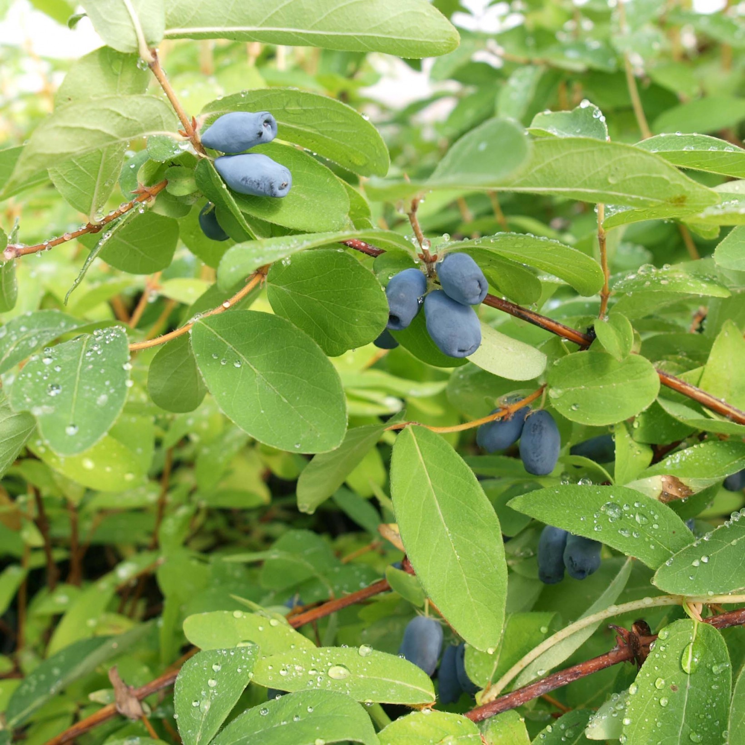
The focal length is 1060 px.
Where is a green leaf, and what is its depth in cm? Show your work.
Pixel: (451, 535)
Opposite edges: (410, 426), (489, 647)
Size in the image = √((489 - 410)² + (647 - 426)²) = 235 px
True size ≈ 6.0 cm
Depth = focal length · true size / size in the image = 1060 · 6.0 / 235 = 27.1 cm
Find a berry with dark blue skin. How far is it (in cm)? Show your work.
Pixel: (240, 131)
Opposite edges: (202, 139), (276, 123)
Size in the image = √((276 - 202)² + (139 - 123)²) = 76 px
True size ≈ 1.9 cm
Depth = focal length · true size / size in the image = 1060 · 1.9 / 76 = 26.5 cm
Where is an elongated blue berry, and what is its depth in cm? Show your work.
Pixel: (254, 174)
Opposite edges: (215, 164), (291, 185)
Size in the image = √((291 - 215)² + (185 - 164)²) = 79 px
True size ≈ 2.0 cm
Depth = focal length · true size / size in the image = 1060 · 2.0 / 79 = 26.8 cm
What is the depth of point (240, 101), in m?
0.27
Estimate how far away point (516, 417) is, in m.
0.31
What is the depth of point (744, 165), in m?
0.27
